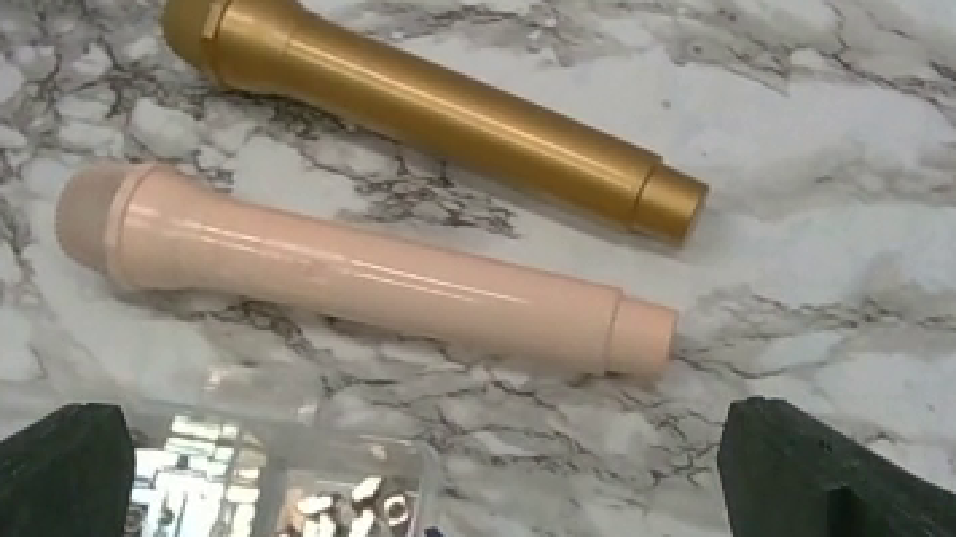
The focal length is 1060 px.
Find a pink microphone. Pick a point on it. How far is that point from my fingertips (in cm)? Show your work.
Where the fingertips would meet: pixel (423, 430), depth ≈ 14.9 cm
Pink microphone: pixel (140, 224), depth ≈ 38.2 cm
Forward = object depth − fingertip depth = 38.2 − 14.9 = 23.3 cm
Right of the fingertips ≈ -11.2 cm
Down from the fingertips ≈ -4.4 cm
Distance = √(forward² + right² + down²) = √(23.3² + (-11.2)² + (-4.4)²) = 26.2 cm
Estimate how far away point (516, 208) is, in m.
0.411
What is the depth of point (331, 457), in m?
0.370
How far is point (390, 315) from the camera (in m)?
0.373
